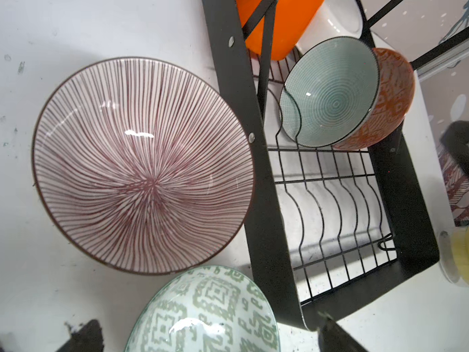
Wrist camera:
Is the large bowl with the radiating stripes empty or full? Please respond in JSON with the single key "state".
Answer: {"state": "empty"}
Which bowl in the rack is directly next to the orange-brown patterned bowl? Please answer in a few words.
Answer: The pale green-blue bowl
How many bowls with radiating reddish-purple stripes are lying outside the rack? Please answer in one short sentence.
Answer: There is one such bowl outside the rack.
For a 250 mm opening, is the mauve-striped bowl @ (142, 165) narrow enough? (yes/no)
Answer: yes
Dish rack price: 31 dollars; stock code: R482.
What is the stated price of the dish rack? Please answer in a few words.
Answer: 31 dollars
